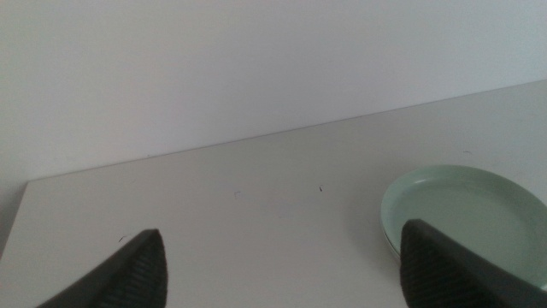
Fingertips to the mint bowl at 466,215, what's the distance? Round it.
About 45 cm
